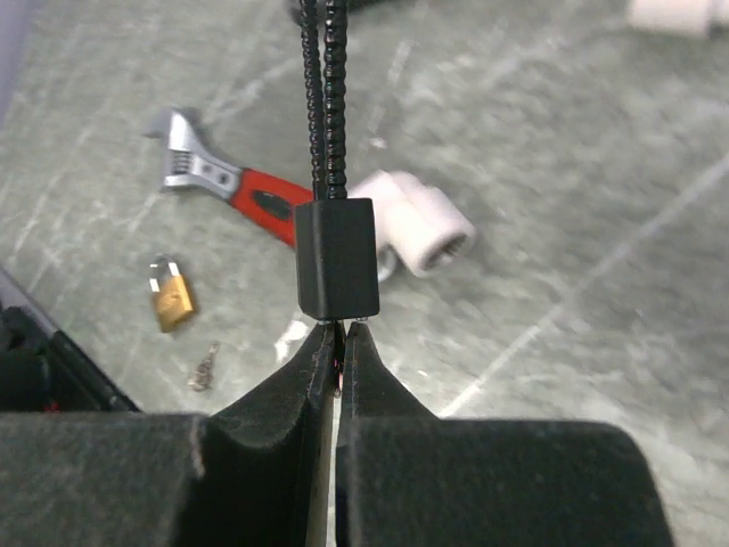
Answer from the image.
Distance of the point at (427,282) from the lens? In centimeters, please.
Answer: 27.1 centimeters, roughly.
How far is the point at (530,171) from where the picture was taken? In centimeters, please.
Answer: Roughly 24.7 centimeters.
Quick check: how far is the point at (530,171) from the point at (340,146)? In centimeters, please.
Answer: Straight line: 13.5 centimeters.
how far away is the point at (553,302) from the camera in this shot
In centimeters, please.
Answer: Looks like 23.6 centimeters.
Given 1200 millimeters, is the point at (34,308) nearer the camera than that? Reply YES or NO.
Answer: YES
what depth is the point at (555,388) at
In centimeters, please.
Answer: Close to 23.2 centimeters.
